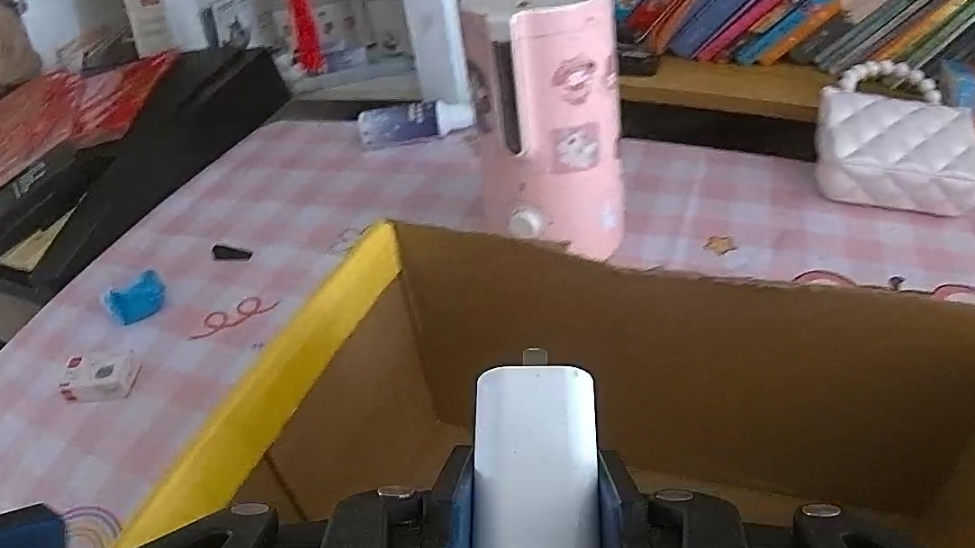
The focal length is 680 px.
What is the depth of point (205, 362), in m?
0.372
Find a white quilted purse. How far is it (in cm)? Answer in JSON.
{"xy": [898, 149], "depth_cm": 39.9}
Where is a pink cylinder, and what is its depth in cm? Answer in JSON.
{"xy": [546, 113], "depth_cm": 33.5}
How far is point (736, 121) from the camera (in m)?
0.540
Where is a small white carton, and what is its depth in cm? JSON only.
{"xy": [101, 379], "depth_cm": 35.5}
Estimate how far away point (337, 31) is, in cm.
74.8
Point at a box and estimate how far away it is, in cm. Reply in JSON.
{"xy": [735, 374], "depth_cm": 23.0}
